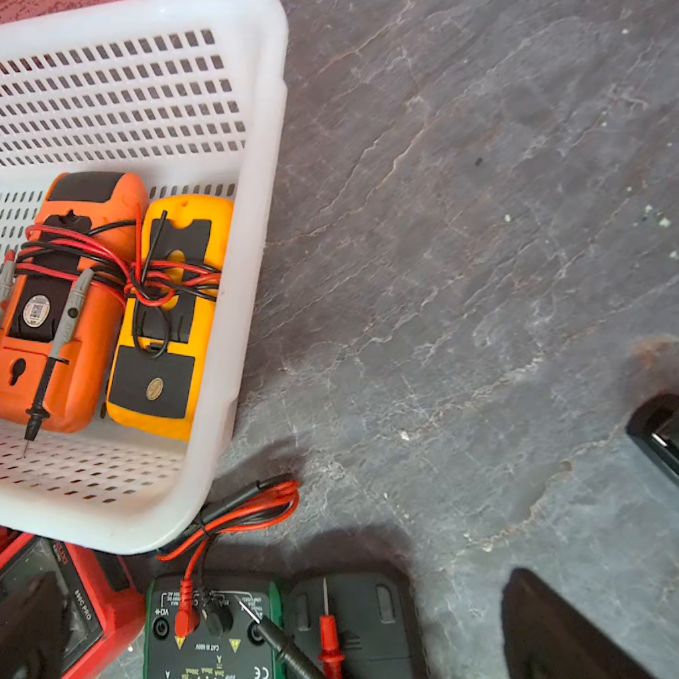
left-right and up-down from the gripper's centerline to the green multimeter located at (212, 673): left by 1.4in; down by 6.5in
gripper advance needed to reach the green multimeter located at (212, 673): 3.1in
